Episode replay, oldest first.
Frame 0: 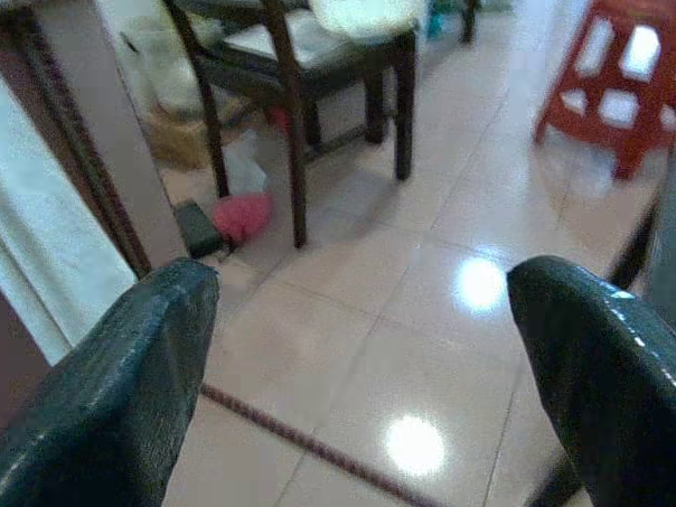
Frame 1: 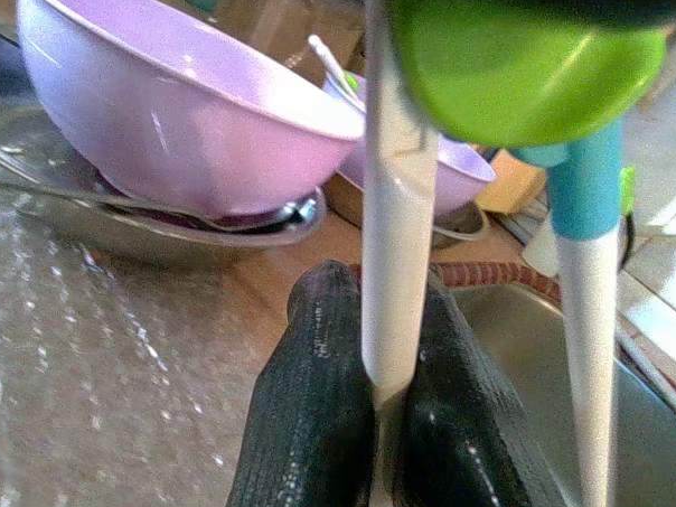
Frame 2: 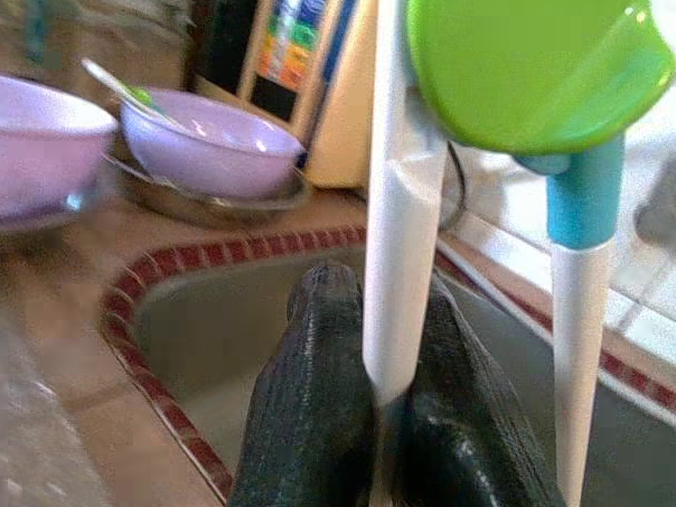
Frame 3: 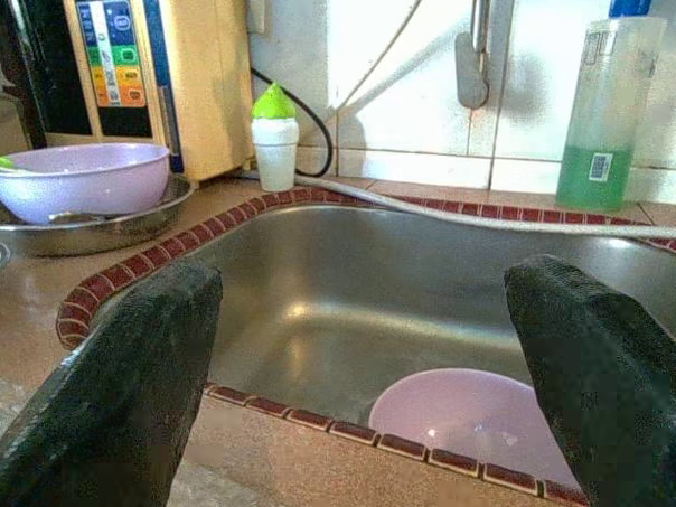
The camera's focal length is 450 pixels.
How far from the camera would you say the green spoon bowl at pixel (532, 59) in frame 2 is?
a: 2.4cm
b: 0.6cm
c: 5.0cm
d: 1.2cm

c: 5.0cm

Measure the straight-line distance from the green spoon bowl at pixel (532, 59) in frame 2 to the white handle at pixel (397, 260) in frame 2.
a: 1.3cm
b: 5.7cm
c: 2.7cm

c: 2.7cm

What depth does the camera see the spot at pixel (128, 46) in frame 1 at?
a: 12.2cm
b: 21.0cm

a: 12.2cm

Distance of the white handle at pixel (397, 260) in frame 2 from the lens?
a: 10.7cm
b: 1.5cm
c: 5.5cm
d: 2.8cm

c: 5.5cm

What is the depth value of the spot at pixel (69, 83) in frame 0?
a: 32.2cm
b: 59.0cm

b: 59.0cm

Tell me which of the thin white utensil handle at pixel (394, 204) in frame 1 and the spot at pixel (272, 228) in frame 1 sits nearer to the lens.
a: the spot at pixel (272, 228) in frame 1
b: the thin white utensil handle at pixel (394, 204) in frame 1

b: the thin white utensil handle at pixel (394, 204) in frame 1

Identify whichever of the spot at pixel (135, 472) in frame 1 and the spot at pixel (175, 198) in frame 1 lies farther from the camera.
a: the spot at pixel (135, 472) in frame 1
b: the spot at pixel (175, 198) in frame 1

b: the spot at pixel (175, 198) in frame 1

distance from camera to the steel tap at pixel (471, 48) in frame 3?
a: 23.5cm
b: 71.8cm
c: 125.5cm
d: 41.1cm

d: 41.1cm

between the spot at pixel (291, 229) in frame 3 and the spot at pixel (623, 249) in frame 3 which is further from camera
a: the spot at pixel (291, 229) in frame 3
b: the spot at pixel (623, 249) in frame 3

a: the spot at pixel (291, 229) in frame 3

